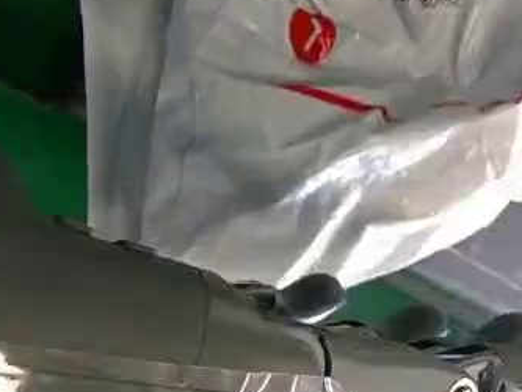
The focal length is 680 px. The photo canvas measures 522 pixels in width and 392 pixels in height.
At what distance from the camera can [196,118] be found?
192mm

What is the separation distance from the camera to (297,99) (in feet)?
0.613

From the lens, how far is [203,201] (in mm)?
195

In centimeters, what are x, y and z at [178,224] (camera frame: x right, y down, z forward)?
(-2.2, 0.8, 20.1)

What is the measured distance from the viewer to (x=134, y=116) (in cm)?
21.3

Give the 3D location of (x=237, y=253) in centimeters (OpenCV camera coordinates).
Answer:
(-0.5, 1.6, 19.7)

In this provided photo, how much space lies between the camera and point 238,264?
7.86 inches

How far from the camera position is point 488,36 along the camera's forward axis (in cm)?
22.1

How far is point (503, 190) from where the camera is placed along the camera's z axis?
0.205 metres

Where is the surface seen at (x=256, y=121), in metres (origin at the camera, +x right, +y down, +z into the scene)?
(-0.001, -0.020, 0.187)

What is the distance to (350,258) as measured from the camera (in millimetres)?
203

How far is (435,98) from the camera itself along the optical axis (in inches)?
8.10
